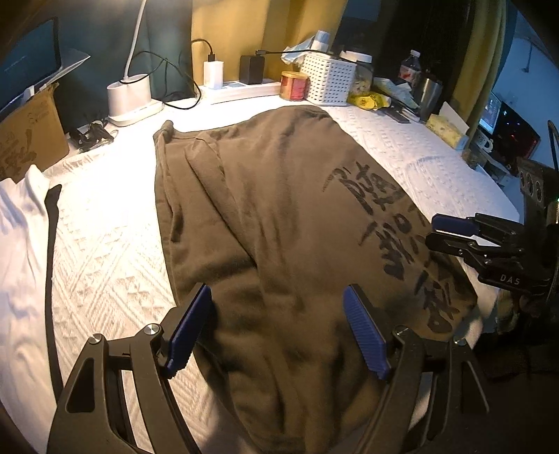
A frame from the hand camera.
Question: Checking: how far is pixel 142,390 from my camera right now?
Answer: 1.6 inches

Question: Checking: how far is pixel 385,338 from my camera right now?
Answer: 2.6 inches

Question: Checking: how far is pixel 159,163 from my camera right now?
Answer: 8.0 inches

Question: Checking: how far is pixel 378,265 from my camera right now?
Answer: 6.3 inches

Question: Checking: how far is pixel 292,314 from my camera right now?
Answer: 5.0 inches

